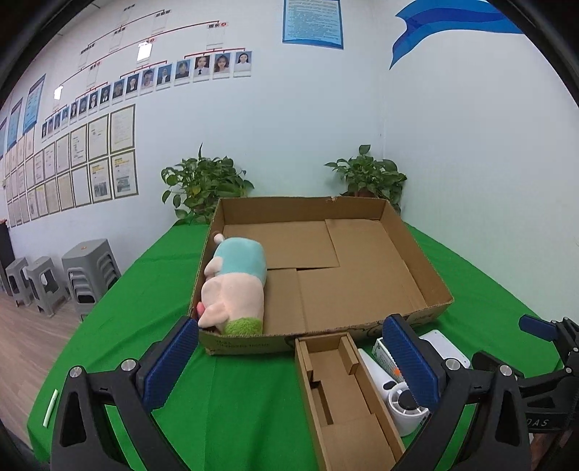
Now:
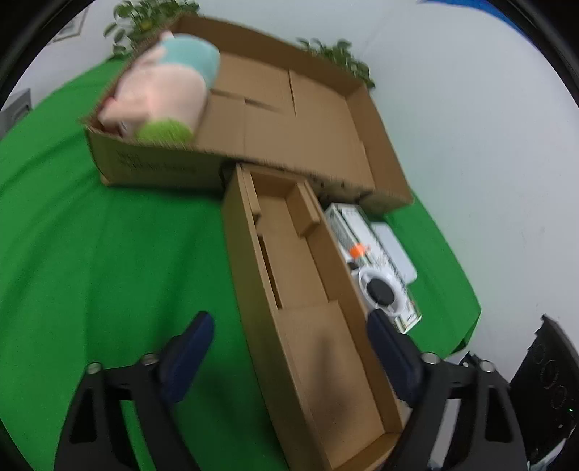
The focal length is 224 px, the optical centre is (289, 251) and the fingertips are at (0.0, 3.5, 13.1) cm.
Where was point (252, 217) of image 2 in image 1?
[307, 376]
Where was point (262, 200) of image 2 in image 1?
[319, 355]
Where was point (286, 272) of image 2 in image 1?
[338, 402]
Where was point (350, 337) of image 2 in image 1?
[384, 436]
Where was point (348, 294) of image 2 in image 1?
[379, 410]
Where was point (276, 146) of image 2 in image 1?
[328, 301]
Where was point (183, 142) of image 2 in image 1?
[256, 331]
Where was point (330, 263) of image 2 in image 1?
[368, 390]
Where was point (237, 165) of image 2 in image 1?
[296, 339]
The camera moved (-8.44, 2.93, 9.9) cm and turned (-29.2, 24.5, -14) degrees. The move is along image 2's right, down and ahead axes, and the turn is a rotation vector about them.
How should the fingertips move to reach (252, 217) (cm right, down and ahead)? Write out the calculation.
Same point in image 1: (307, 376)
Lens distortion: large, but it has little effect on this depth
Corrected for the turn = (307, 376) rotated by (29.2, -24.5, 14) degrees = (195, 243)
Disparity in x = 195 − 252 = -57 px
Pixels from centre = 195 − 289 = -94 px
Depth = (focal length × move right − pixels from centre × move ahead) ÷ disparity = (224 × (-8.44) − (-94) × 9.9) ÷ (-57) = (-1890.56 − (-930.6)) ÷ (-57) = -959.96 ÷ (-57) = 16.8 cm
Right of the camera = (x − centre x) × depth ÷ focal length = (252 − 289) × 16.8 ÷ 224 = -2.8 cm
Down from the camera = (y − centre y) × depth ÷ focal length = (217 − 251) × 16.8 ÷ 224 = -2.6 cm
From the fingertips = (right, down, depth) − fingertips = (-2.8, -2.6, 16.8) − (0.0, 3.5, 13.1) = (-2.8, -6.1, 3.7) cm
Between the fingers? no
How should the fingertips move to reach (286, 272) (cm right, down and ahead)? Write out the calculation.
Same point in image 1: (338, 402)
Lens distortion: too large to triangulate
Depth ≈ 20.1 cm
Right of the camera = (x − centre x) × depth ÷ focal length = (286 − 289) × 20.1 ÷ 224 = -0.3 cm
Down from the camera = (y − centre y) × depth ÷ focal length = (272 − 251) × 20.1 ÷ 224 = 1.9 cm
From the fingertips = (right, down, depth) − fingertips = (-0.3, 1.9, 20.1) − (0.0, 3.5, 13.1) = (-0.3, -1.6, 7.0) cm
Between the fingers? no
